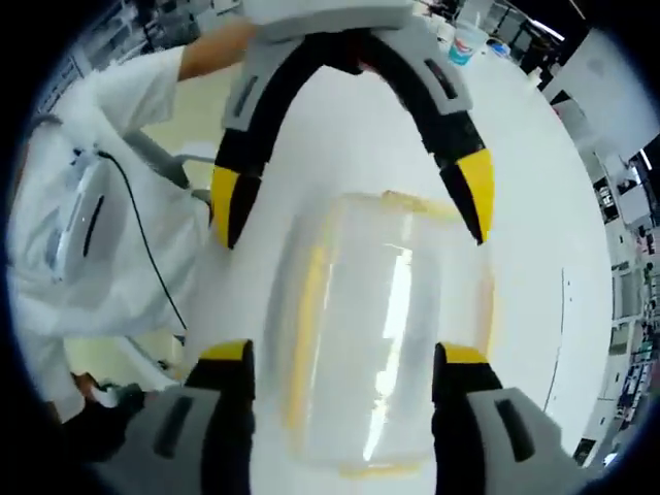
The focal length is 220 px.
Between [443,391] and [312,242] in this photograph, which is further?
[312,242]

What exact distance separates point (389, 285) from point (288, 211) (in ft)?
0.416

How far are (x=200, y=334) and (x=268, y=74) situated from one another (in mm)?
226

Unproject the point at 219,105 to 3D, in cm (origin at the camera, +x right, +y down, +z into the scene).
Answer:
(-87.4, -103.9, 110.6)

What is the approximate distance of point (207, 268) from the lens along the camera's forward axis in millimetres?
193

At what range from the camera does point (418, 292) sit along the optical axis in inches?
8.30

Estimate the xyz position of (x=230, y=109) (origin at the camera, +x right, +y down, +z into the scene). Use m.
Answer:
(-0.061, -0.077, 0.088)

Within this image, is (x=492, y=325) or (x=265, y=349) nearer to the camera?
(x=265, y=349)

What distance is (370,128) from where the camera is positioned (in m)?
0.262

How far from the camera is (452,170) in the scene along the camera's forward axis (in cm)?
9.2

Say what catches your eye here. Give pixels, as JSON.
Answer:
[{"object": "small pale cup", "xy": [467, 44]}]

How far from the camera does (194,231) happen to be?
38.7 cm

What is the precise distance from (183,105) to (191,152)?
1430 millimetres

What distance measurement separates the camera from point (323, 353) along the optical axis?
186mm

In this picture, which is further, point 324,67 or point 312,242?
point 324,67

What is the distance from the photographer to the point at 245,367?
0.247 feet

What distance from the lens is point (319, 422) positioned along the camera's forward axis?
6.51 inches

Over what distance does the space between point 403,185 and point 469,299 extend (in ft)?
0.511
